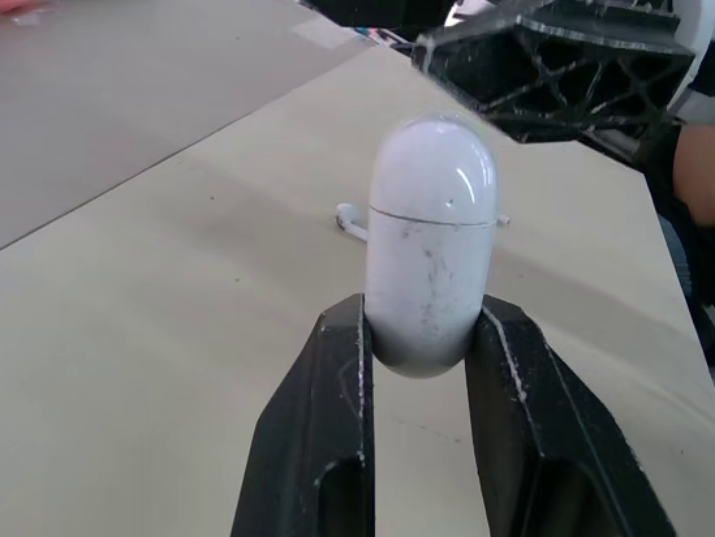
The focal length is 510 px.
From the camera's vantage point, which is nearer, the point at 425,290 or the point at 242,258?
the point at 425,290

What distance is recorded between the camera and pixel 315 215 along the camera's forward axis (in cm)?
31.7

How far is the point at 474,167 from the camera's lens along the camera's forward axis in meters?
0.078

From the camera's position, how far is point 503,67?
9.5cm

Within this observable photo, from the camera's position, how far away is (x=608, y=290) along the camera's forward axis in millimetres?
381

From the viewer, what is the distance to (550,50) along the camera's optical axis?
0.308 feet

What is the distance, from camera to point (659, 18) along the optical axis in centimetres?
10.7

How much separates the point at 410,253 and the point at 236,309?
0.556 ft

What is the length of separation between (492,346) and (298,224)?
0.777 ft

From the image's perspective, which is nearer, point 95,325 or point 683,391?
point 95,325

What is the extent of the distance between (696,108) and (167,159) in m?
0.272

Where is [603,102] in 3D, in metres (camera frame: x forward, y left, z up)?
(0.107, -0.052, 0.035)

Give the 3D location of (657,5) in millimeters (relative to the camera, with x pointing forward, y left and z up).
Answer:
(128, -77, 67)

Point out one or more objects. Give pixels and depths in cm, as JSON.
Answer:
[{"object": "small white earbud", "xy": [349, 218], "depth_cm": 31.7}, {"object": "white earbud case", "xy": [430, 245], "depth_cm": 7.8}]

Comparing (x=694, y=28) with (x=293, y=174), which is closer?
(x=694, y=28)

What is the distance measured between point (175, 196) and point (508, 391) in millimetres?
254

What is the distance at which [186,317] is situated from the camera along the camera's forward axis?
0.222m

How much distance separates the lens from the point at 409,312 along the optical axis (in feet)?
0.269
